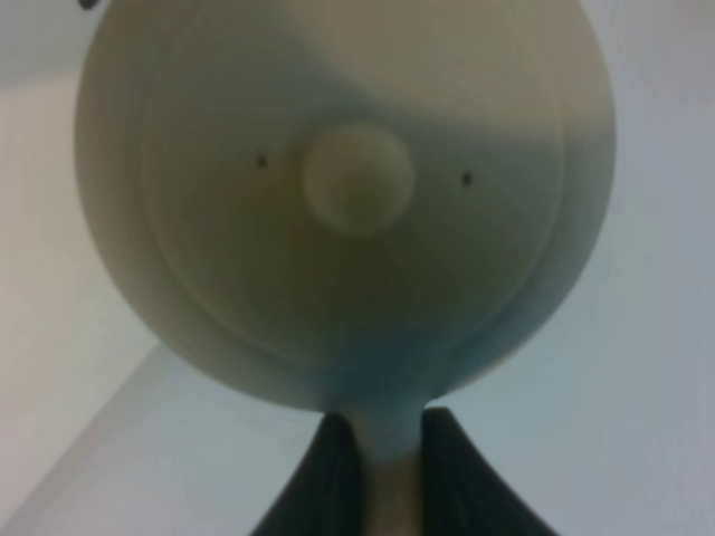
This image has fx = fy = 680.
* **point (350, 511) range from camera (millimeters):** 92
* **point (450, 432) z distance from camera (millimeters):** 105
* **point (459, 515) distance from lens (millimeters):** 83
